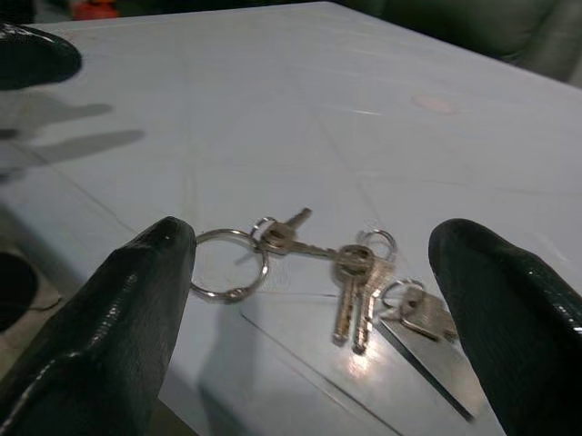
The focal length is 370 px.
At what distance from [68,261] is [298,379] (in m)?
0.119

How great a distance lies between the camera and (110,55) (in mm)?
347

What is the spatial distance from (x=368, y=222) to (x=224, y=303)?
0.102 m

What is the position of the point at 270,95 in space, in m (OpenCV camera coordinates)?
(-0.019, -0.112, 0.346)

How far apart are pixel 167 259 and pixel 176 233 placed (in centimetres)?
1.2

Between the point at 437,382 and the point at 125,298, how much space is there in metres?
0.131

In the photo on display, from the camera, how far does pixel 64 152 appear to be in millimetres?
223

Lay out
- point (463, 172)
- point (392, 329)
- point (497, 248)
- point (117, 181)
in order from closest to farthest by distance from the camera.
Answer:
point (497, 248), point (392, 329), point (117, 181), point (463, 172)

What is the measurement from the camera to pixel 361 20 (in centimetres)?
72.2

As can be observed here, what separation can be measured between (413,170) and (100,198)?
0.217 metres

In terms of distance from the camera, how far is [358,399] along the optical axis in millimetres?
137

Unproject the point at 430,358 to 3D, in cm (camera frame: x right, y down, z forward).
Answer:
(5.8, 6.0, 15.3)

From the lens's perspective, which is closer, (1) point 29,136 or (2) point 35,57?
(2) point 35,57

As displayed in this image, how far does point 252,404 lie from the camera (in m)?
0.131

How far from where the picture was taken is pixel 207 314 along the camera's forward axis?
0.506 ft

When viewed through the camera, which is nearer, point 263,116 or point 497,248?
point 497,248

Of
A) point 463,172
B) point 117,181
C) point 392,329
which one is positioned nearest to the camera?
point 392,329

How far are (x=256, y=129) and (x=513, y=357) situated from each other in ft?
0.817

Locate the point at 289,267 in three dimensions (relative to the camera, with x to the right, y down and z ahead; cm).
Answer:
(0.0, 2.6, 18.2)

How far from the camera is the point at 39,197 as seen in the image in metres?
0.192

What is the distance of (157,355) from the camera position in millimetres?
73

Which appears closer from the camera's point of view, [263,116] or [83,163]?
[83,163]

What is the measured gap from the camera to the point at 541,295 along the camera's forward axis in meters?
0.065
